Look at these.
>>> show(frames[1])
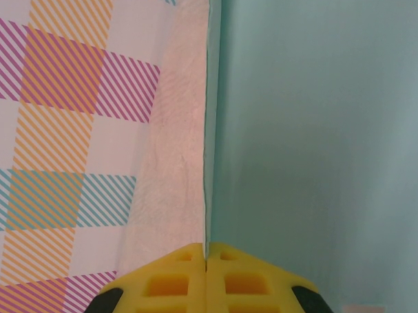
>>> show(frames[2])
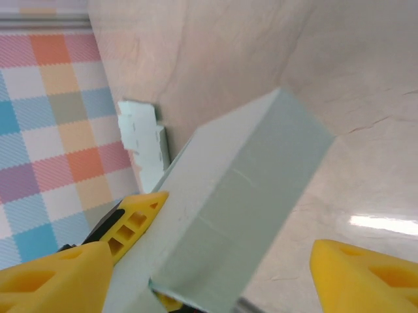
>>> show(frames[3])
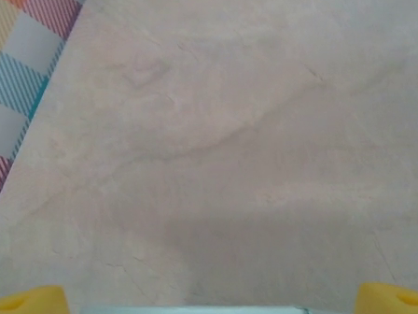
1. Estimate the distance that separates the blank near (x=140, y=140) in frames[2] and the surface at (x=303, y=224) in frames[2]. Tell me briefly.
approx 0.469 m
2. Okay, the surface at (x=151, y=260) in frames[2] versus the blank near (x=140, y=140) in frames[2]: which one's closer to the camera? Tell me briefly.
That's the surface at (x=151, y=260) in frames[2].
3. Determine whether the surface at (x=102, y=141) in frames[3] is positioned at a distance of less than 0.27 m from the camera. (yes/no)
No.
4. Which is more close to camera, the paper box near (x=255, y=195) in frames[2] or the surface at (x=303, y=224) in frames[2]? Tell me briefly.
The paper box near (x=255, y=195) in frames[2] sits closer.
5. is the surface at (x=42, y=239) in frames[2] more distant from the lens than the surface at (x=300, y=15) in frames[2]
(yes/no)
Yes.
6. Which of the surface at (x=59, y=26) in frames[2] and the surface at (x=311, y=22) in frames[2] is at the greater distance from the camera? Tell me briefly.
The surface at (x=59, y=26) in frames[2], by depth.
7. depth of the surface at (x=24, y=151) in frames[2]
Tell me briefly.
That's 0.686 m.
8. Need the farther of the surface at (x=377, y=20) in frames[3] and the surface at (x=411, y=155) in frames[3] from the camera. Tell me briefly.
That would be the surface at (x=377, y=20) in frames[3].
